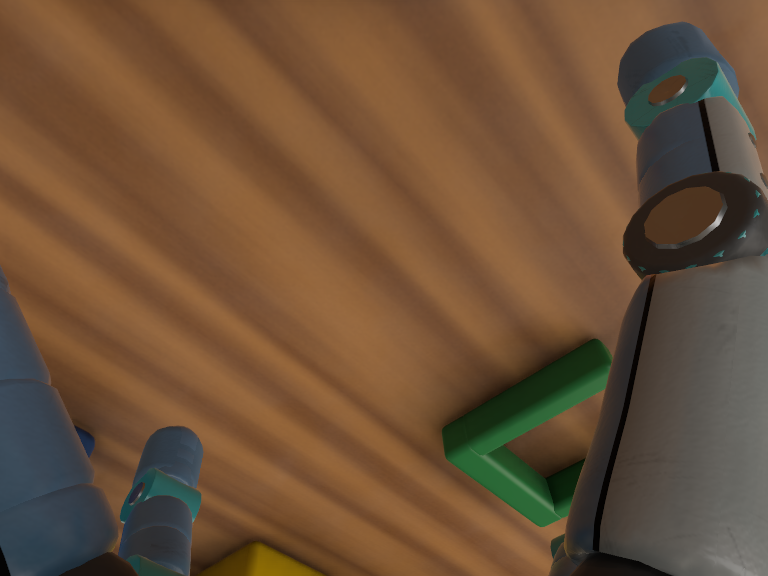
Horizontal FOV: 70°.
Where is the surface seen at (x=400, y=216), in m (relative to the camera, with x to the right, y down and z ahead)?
(0.007, -0.032, 0.243)

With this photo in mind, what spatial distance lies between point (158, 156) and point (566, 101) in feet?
0.54

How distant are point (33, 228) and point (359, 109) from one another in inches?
6.05

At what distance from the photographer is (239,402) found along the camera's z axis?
308 mm

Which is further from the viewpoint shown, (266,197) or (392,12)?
(266,197)

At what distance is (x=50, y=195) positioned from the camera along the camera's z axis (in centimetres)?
23.3

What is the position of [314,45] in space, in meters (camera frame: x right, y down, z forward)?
(-0.025, -0.089, 0.201)

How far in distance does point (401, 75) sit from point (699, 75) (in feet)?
0.48

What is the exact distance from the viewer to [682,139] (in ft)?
0.23

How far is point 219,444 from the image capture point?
32.9cm

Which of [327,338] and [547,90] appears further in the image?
[327,338]

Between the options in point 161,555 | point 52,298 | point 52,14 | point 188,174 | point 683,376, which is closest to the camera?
point 683,376

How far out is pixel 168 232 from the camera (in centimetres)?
24.4

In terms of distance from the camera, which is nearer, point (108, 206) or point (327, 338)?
point (108, 206)

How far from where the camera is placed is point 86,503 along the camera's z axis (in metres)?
0.05

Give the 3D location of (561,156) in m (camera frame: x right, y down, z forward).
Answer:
(0.074, -0.055, 0.228)

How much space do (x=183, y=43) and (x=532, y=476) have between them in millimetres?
296

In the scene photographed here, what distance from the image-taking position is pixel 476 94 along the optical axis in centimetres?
21.3

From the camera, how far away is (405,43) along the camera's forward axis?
20.1cm

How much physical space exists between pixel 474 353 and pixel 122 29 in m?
0.21

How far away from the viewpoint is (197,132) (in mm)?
219

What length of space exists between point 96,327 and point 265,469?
13.6 cm

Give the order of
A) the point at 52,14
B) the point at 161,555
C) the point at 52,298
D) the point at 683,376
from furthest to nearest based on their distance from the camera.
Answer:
the point at 52,298 → the point at 52,14 → the point at 161,555 → the point at 683,376
